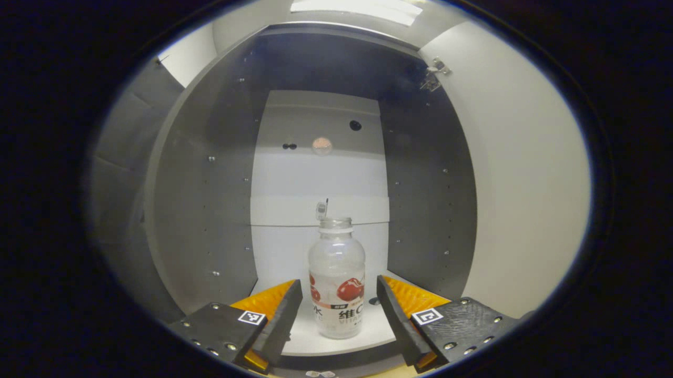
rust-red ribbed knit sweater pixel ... can't see any rust-red ribbed knit sweater
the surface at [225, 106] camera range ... 184 mm
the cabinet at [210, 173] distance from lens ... 174 mm
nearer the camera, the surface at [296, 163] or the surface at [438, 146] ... the surface at [438, 146]
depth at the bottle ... 153 mm
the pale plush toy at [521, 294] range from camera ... can't see any pale plush toy
